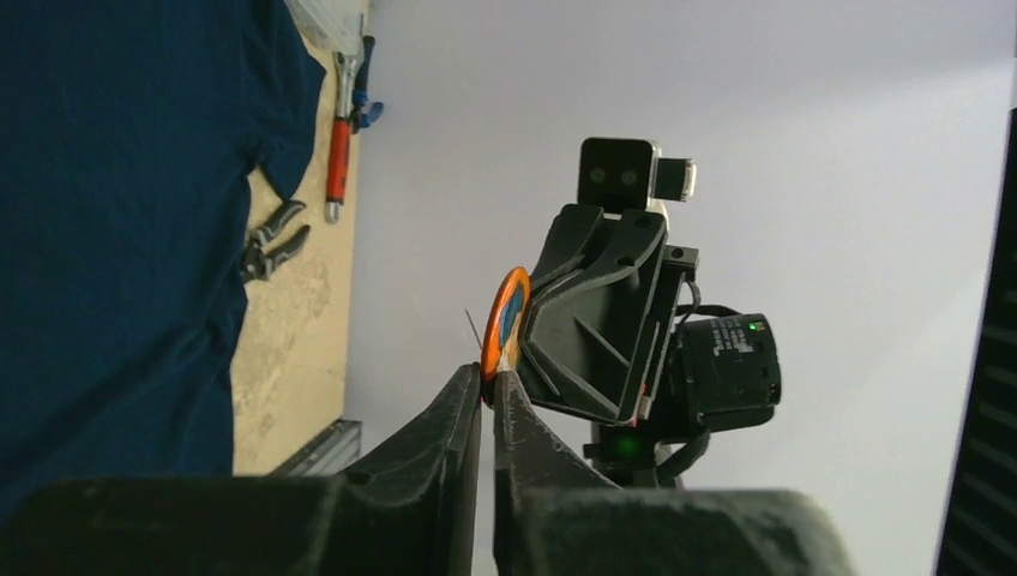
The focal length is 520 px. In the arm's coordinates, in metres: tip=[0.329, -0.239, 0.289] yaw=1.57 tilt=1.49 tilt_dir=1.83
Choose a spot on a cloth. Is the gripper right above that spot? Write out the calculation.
Cloth: pixel (160, 90)
Going straight down, the gripper lands: left of the picture
Error right in the picture ~ 0.252 m
Error up in the picture ~ 0.017 m
Picture right, in the arm's axes = (cos(yaw), sin(yaw)) = (cos(1.57), sin(1.57)) = (0.001, 1.000)
Picture up, in the arm's axes = (-sin(yaw), cos(yaw)) = (-1.000, 0.001)
Move = error right * picture right + error up * picture up = 0.252 * (0.001, 1.000) + 0.017 * (-1.000, 0.001) = (-0.017, 0.252) m
New position = tip + move = (0.329, -0.239) + (-0.017, 0.252) = (0.312, 0.013) m
Distance to move = sqrt((-0.017)**2 + 0.252**2) = 0.253 m
Lined up (within 0.02 m)? 0.253 >= 0.02, so no
